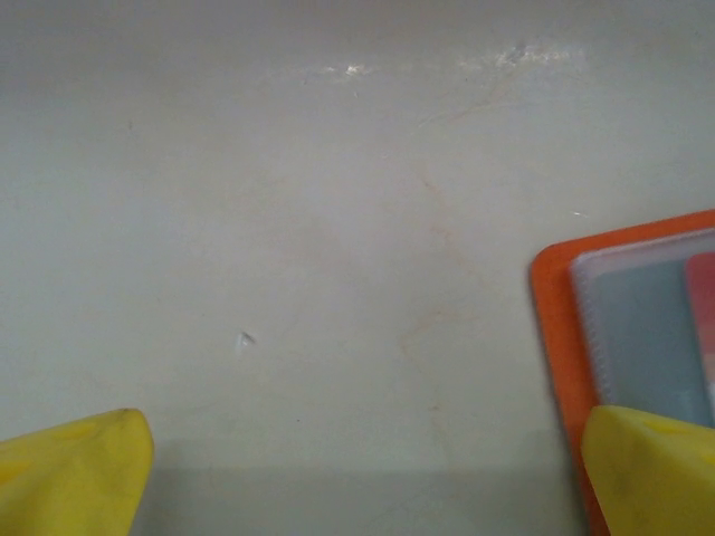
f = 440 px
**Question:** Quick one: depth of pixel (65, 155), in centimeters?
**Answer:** roughly 11.8 cm

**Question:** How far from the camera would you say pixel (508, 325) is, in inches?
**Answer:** roughly 4.2 in

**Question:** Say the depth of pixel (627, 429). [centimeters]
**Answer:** roughly 7.9 cm

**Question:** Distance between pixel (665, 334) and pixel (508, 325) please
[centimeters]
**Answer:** roughly 3.6 cm

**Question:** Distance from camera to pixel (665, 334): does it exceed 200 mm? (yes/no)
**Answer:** no

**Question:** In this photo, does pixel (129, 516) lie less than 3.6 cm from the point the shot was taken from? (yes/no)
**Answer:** no

